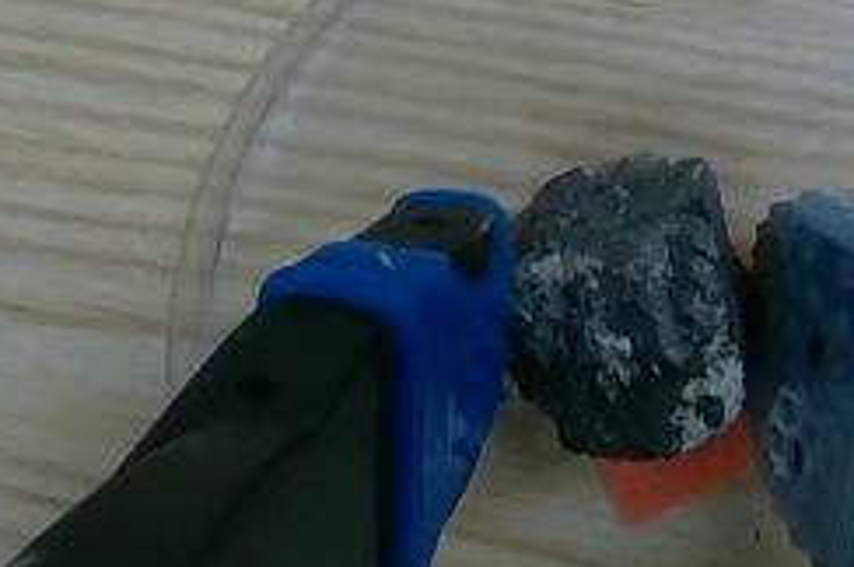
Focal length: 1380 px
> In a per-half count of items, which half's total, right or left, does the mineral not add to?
left
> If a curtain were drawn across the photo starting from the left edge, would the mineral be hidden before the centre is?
no
